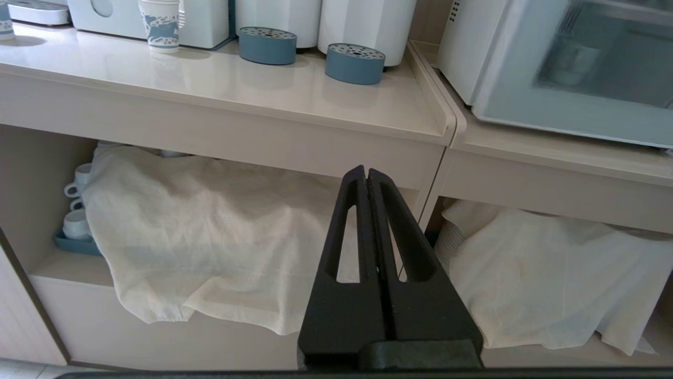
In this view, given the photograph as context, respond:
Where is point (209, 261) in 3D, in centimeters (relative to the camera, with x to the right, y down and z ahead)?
(-30.3, 16.6, 80.8)

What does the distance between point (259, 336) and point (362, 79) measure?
25.37 inches

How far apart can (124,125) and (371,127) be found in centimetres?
38.9

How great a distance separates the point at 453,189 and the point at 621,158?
0.28 m

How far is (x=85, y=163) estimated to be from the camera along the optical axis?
0.89m

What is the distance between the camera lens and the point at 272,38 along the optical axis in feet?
2.20

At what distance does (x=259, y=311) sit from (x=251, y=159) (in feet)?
1.31

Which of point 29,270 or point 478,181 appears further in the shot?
point 29,270

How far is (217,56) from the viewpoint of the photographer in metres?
0.69

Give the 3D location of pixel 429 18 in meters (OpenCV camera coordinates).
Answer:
(0.282, -0.530, 1.049)

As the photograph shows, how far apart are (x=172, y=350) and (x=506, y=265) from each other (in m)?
0.88

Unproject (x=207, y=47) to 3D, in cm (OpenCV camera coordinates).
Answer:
(-27.0, -29.9, 70.9)

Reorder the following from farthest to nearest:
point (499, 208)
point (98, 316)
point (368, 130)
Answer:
1. point (98, 316)
2. point (499, 208)
3. point (368, 130)

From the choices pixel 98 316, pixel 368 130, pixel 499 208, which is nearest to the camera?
pixel 368 130

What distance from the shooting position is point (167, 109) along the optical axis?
0.52 meters

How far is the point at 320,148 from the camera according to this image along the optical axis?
0.54m

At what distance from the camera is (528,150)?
0.53 metres

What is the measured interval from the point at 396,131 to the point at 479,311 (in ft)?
1.78

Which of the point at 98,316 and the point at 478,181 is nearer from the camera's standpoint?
the point at 478,181

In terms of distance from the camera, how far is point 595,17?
0.49 meters

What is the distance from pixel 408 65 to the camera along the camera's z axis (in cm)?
86.1

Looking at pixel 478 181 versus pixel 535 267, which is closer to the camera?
pixel 478 181

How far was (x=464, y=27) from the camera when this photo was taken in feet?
2.30
